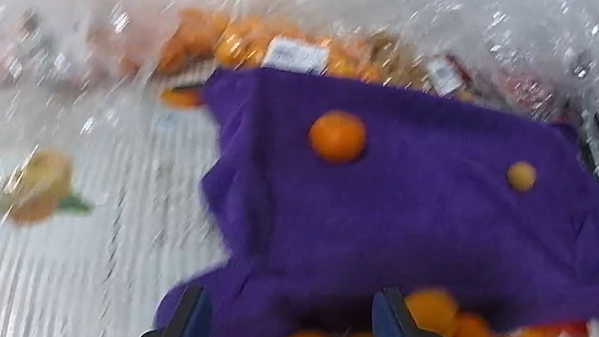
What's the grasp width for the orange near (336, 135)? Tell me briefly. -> Close to 0.043m.
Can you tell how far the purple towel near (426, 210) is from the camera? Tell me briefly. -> The camera is 0.291m from the purple towel near (426, 210).
